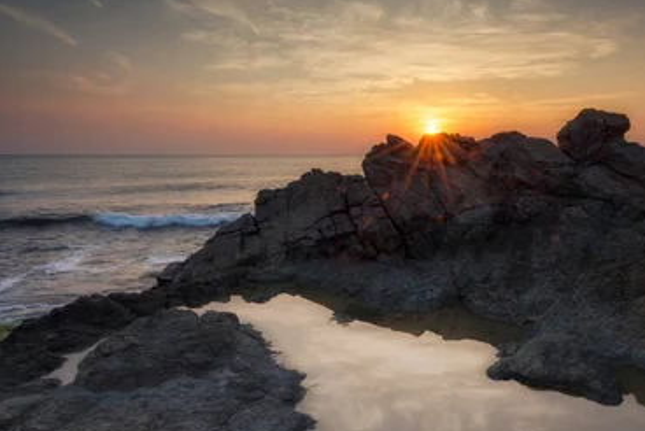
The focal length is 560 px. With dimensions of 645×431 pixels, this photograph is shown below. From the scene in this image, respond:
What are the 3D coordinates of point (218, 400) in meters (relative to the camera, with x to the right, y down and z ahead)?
(-2.34, 4.19, 12.62)

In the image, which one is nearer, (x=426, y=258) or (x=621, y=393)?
(x=621, y=393)

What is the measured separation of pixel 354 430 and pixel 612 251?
11.3 meters

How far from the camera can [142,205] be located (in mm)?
76074

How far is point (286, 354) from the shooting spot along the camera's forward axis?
15.9m

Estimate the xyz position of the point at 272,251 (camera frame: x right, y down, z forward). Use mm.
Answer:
(-2192, 1642, 25206)

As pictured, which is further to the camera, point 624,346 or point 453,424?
point 624,346

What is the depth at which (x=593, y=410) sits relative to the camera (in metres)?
12.1

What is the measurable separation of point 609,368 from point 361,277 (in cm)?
1032

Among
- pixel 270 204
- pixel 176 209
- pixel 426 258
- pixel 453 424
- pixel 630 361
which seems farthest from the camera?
pixel 176 209

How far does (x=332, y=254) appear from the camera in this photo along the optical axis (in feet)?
79.0

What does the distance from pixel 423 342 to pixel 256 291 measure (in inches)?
319

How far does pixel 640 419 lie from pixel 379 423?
5.74 metres

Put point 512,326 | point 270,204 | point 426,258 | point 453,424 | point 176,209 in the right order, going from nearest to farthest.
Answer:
point 453,424 < point 512,326 < point 426,258 < point 270,204 < point 176,209

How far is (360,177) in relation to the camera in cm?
2644

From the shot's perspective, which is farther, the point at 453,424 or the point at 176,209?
the point at 176,209

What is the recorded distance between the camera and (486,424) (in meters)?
11.6

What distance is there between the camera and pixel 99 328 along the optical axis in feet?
60.4

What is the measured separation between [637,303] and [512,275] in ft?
15.0

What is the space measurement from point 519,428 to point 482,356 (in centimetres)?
411

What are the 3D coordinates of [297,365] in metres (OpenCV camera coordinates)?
(-0.67, 4.10, 15.14)

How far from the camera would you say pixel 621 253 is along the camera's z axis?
17604 mm

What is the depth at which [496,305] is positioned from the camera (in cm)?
1910
